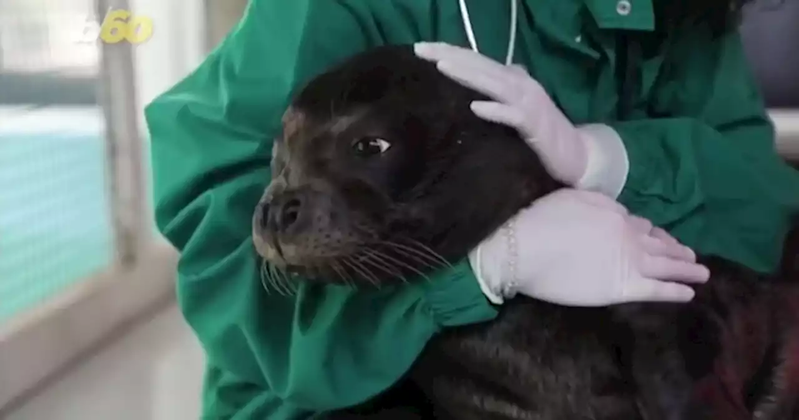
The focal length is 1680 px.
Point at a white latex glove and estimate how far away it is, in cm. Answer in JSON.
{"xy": [584, 256], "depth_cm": 138.7}
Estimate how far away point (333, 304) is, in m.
1.427
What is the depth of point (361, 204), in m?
1.317
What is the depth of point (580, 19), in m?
1.532
